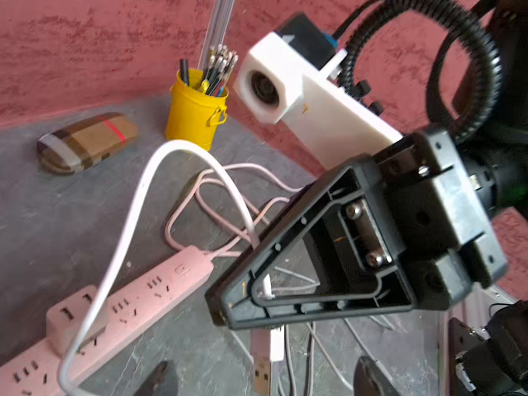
Operator: If I pad the canvas so the matte pink power strip at (16, 393) ends up centred, which side needs no padding, right or left?
Robot: Right.
Operator: After applying np.flipud to the image, which would appear higher, the plug at (64, 317) or the matte pink power strip at (16, 393)?
Robot: The matte pink power strip.
